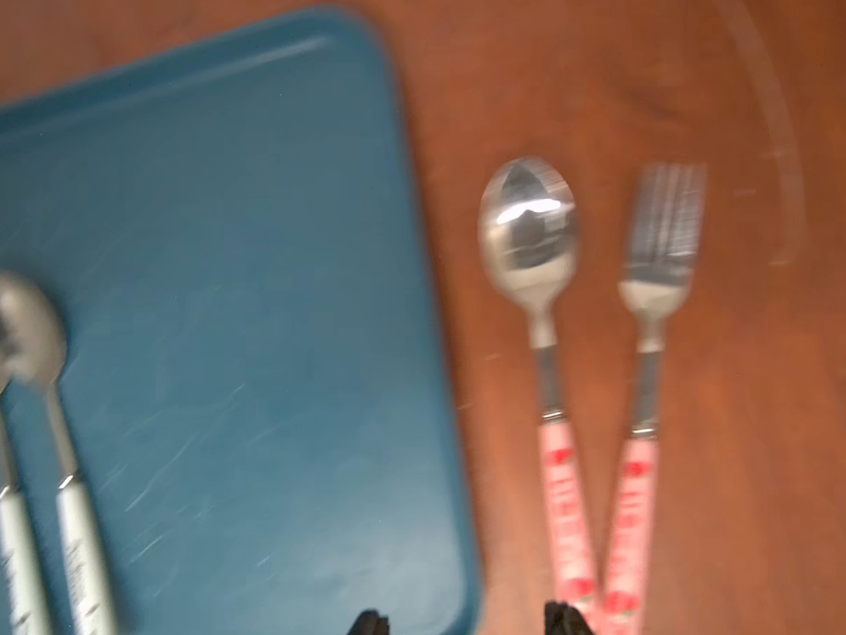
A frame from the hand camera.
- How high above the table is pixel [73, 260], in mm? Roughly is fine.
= 0
